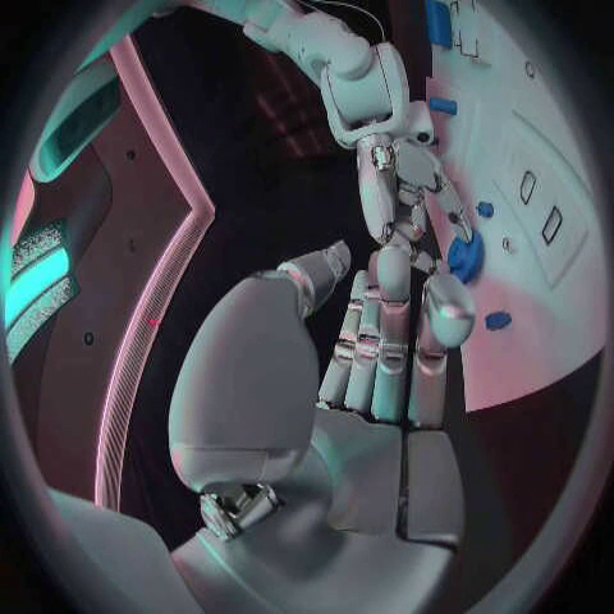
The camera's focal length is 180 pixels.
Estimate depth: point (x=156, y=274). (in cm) 97.4 cm
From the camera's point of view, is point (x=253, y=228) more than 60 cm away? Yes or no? Yes
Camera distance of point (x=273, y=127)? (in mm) 1032 mm
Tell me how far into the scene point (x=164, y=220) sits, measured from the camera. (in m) 1.007 m
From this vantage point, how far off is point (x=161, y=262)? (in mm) 1012 mm
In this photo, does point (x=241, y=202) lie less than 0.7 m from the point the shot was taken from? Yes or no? No
